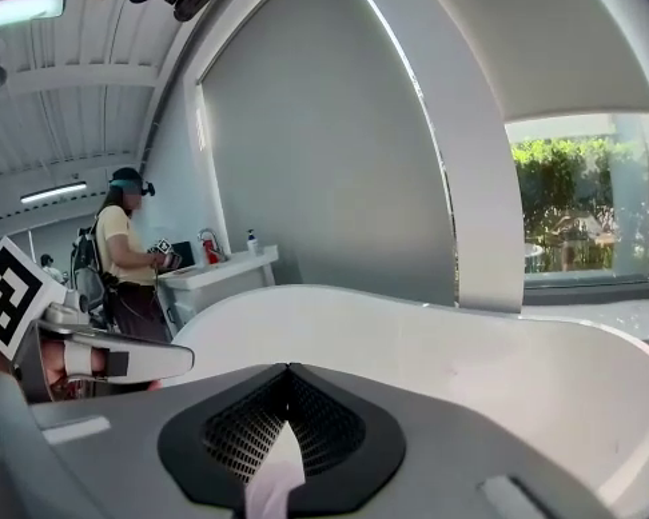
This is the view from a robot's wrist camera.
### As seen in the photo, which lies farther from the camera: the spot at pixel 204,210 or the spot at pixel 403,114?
The spot at pixel 204,210.

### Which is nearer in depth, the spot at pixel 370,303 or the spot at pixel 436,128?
The spot at pixel 436,128.

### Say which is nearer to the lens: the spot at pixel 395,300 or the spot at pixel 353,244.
The spot at pixel 395,300.

